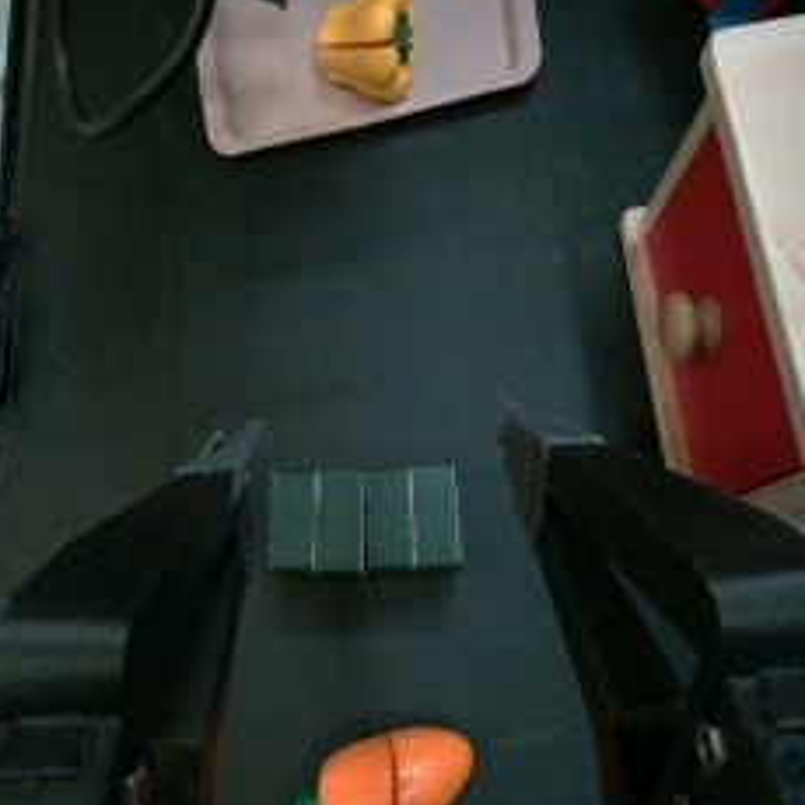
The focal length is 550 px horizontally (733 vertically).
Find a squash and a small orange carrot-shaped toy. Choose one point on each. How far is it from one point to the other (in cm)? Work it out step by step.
Squash: at (365, 36), depth ~ 33.6 cm
Small orange carrot-shaped toy: at (390, 782), depth ~ 22.6 cm
Offset in the image plane ~ 28.2 cm
Depth offset = 33.6 - 22.6 = 11.0 cm
Distance = sqrt(offset in the image plane**2 + depth offset**2) = sqrt(28.2**2 + 11.0**2) = 30.3 cm
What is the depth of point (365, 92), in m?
0.354
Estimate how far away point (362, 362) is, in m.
0.312
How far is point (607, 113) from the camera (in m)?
0.342
